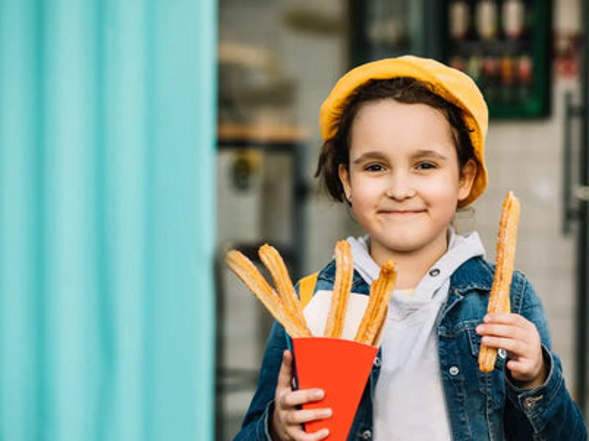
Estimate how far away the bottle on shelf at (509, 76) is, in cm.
527.0
